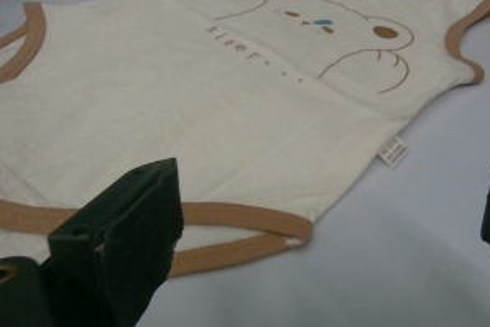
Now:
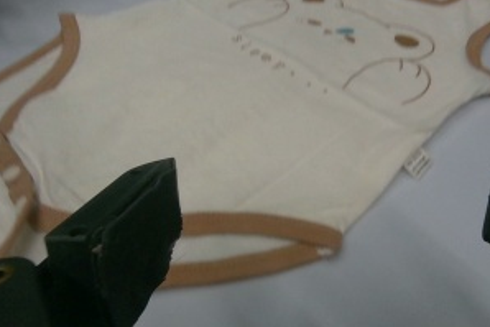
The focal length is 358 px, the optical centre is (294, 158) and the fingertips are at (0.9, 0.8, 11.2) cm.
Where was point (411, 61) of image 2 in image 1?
[390, 52]
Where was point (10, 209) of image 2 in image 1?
out of view
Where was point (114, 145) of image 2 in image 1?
[74, 135]
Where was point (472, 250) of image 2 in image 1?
[461, 241]
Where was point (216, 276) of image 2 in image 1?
[178, 268]
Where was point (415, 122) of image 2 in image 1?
[392, 110]
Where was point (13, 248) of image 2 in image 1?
out of view
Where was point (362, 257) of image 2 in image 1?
[335, 248]
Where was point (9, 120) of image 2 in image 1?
out of view
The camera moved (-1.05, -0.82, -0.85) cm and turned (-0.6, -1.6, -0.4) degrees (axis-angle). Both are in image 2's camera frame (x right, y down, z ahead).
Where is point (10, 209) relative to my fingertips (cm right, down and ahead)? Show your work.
Match in image 1: out of view, so can't triangulate
Estimated depth: about 17.8 cm
Right of the camera: about -14.3 cm
Down from the camera: about 2.6 cm
From the fingertips = (right, down, depth) - fingertips = (-14.3, 2.6, 17.8) - (0.9, 0.8, 11.2) = (-15.2, 1.8, 6.6) cm
Between the fingers? no
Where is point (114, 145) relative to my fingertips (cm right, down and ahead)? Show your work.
Match in image 1: (74, 135)
Lens distortion: small
Corrected for the turn = (74, 135) rotated by (0.6, 1.6, 0.4) degrees = (88, 130)
Disparity in x = 88 - 114 = -26 px
Pixels from centre = 88 - 294 = -206 px
Depth = (focal length * move right - pixels from centre * move ahead) / disparity = (358 * (-1.05) - (-206) * (-0.85)) / (-26) = (-375.9 - 175.1) / (-26) = -551 / (-26) = 21.2 cm
Right of the camera = (x - centre x) * depth / focal length = (114 - 294) * 21.2 / 358 = -10.7 cm
Down from the camera = (y - centre y) * depth / focal length = (145 - 158) * 21.2 / 358 = -0.8 cm
From the fingertips = (right, down, depth) - fingertips = (-10.7, -0.8, 21.2) - (0.9, 0.8, 11.2) = (-11.6, -1.6, 10.0) cm
Between the fingers? no
